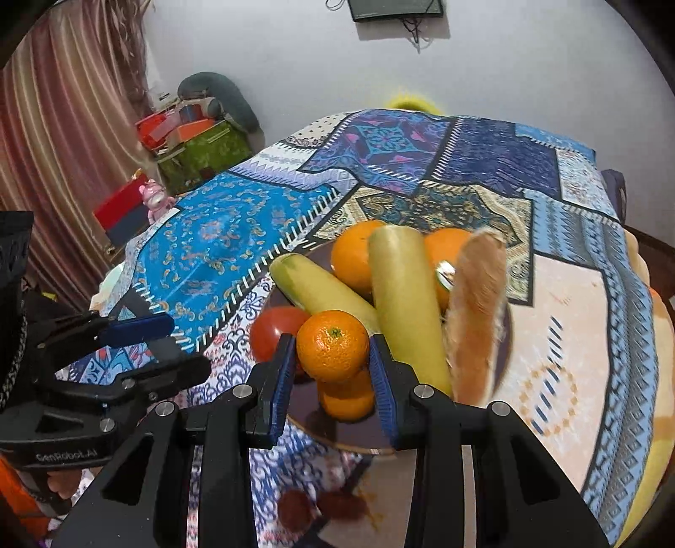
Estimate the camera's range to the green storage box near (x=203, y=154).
46.3 in
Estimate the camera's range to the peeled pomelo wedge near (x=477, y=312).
4.4 in
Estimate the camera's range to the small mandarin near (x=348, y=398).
5.2 in
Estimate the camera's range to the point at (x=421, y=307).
5.1 in
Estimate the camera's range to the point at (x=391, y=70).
34.4 in
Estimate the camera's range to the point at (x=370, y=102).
40.9 in
